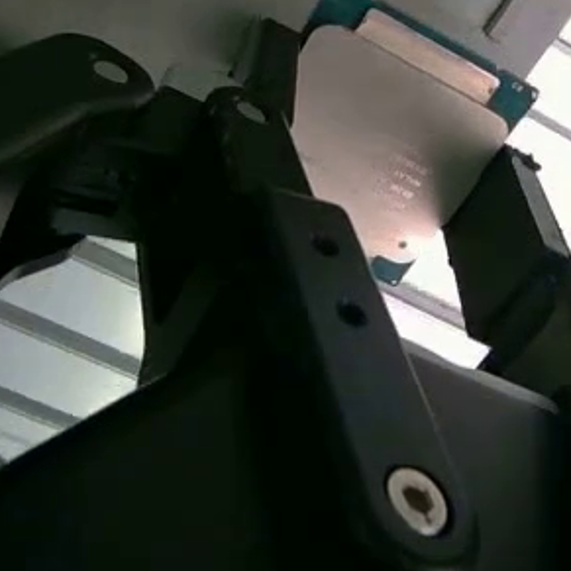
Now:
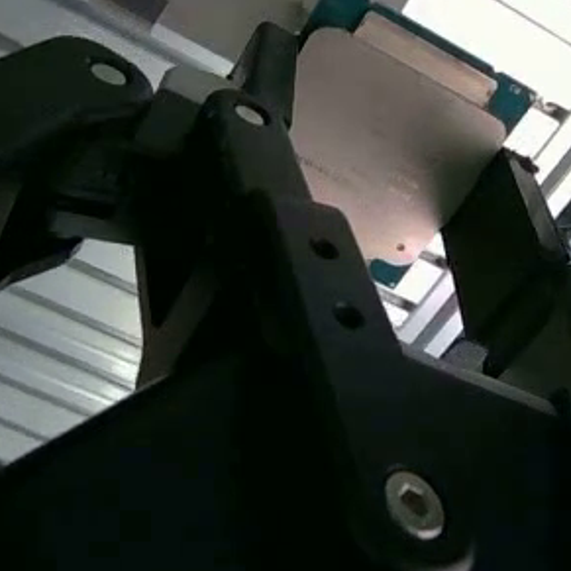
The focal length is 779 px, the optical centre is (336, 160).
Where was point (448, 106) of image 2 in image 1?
moved
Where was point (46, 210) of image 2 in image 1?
on the gripper
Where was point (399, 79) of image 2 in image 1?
moved
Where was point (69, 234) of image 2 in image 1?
on the gripper
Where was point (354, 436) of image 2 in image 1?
on the gripper
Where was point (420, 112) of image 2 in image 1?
moved
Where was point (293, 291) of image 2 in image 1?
on the gripper
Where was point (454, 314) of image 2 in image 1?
out of view
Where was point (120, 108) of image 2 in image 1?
on the gripper
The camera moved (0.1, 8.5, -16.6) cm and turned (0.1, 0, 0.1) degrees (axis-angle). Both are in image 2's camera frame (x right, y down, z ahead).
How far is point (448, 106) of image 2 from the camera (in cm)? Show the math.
In image 1: it moved, so can't triangulate
Depth ≈ 14.3 cm
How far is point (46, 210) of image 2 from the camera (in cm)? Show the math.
In image 1: it moves with the camera, so can't triangulate
Depth ≈ 9.9 cm
